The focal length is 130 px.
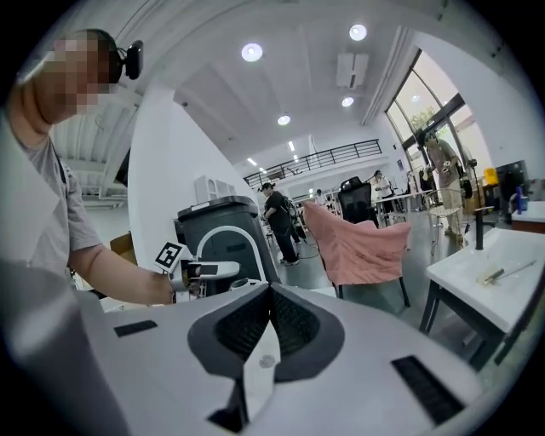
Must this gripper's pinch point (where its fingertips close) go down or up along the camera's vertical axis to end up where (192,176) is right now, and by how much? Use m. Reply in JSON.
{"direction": "up", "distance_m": 0.824}

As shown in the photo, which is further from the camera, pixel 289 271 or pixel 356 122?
pixel 356 122

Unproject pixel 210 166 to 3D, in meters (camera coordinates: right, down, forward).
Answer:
(-1.390, -1.193, 2.593)

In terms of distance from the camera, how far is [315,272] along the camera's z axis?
182.9 centimetres

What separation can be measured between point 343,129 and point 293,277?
685.7 centimetres

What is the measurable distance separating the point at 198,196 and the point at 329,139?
6.227 meters

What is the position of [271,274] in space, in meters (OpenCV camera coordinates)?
(-0.013, 0.389, 0.871)

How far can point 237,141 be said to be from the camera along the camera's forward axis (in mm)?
5572

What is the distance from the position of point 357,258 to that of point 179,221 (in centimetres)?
122.7

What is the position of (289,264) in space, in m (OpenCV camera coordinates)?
(0.287, 0.799, 2.227)

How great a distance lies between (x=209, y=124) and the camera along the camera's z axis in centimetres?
443.2

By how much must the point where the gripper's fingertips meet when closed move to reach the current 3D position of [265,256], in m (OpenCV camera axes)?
(-0.047, 0.204, 0.767)

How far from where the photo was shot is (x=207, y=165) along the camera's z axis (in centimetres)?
248.4

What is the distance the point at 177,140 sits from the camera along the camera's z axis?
5.776ft

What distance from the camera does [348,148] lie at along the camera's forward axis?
502.2 centimetres

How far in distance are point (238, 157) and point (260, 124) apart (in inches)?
82.13

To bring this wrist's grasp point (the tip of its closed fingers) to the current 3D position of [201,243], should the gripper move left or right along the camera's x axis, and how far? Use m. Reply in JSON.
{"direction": "left", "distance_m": 0.221}

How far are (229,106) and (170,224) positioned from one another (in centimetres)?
564.2

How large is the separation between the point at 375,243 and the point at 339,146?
249.96 inches

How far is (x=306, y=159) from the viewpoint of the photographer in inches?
226.55

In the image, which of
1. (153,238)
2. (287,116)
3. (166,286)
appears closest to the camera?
(166,286)

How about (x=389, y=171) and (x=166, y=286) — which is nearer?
(x=166, y=286)

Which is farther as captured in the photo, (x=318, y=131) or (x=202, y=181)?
(x=318, y=131)

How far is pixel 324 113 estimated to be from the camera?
4.619 meters

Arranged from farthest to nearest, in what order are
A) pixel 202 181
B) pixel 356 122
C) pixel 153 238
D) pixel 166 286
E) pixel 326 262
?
pixel 356 122, pixel 202 181, pixel 326 262, pixel 153 238, pixel 166 286

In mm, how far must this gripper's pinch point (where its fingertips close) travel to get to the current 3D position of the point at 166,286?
238

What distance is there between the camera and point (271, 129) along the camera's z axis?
17.242 ft
